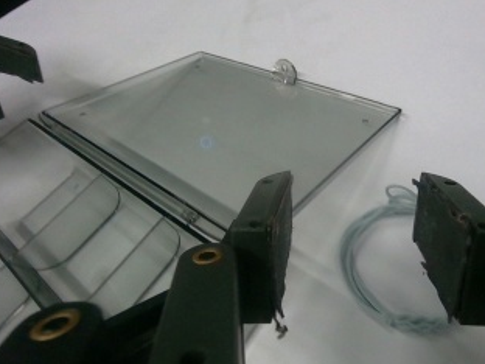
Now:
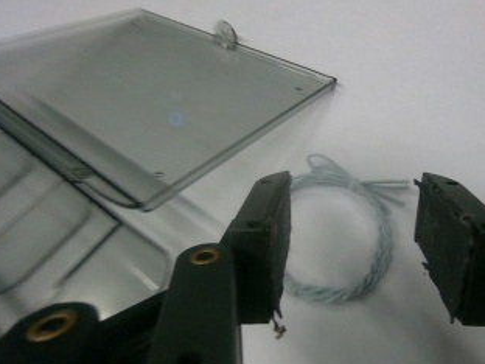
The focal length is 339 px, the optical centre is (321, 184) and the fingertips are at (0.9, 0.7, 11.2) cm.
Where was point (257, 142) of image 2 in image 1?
[338, 177]
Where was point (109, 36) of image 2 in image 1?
[175, 79]
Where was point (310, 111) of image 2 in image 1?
[379, 142]
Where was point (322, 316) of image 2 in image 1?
[419, 346]
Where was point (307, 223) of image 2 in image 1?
[392, 252]
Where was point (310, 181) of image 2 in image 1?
[390, 211]
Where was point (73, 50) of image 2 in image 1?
[144, 94]
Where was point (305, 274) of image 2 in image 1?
[397, 304]
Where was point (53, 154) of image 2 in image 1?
[161, 198]
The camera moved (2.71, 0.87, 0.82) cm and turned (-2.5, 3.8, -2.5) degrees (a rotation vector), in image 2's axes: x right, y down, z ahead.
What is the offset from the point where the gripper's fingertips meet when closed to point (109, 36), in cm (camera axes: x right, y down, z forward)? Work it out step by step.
Same point in image 1: (175, 79)
Lens distortion: small
Without the rotation = (175, 79) rotated by (2.5, -3.8, 2.5) degrees = (150, 52)
Parallax in x = 150 - 109 = 41 px
Pixels from centre = 150 - 321 = -171 px
Depth = (focal length × move right - pixels from centre × move ahead) / parallax = (339 × 2.71 - (-171) × 0.82) / 41 = (918.69 - (-140.22)) / 41 = 1058.91 / 41 = 25.8 cm
Right of the camera = (x - centre x) × depth / focal length = (109 - 321) × 25.8 / 339 = -16.1 cm
Down from the camera = (y - centre y) × depth / focal length = (36 - 184) × 25.8 / 339 = -11.3 cm
From the fingertips = (right, down, depth) - fingertips = (-16.1, -11.3, 25.8) - (0.9, 0.7, 11.2) = (-17.0, -12.0, 14.6) cm
Between the fingers? no
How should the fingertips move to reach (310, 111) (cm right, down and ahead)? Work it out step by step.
Same point in image 1: (379, 142)
Lens distortion: small
Without the rotation = (379, 142) rotated by (2.5, -3.8, 2.5) degrees = (358, 129)
Parallax in x = 358 - 310 = 48 px
Pixels from centre = 358 - 321 = 37 px
Depth = (focal length × move right - pixels from centre × move ahead) / parallax = (339 × 2.71 - 37 × 0.82) / 48 = (918.69 - 30.34) / 48 = 888.35 / 48 = 18.5 cm
Right of the camera = (x - centre x) × depth / focal length = (310 - 321) × 18.5 / 339 = -0.6 cm
Down from the camera = (y - centre y) × depth / focal length = (111 - 184) × 18.5 / 339 = -4.0 cm
From the fingertips = (right, down, depth) - fingertips = (-0.6, -4.0, 18.5) - (0.9, 0.7, 11.2) = (-1.5, -4.7, 7.3) cm
Between the fingers? no
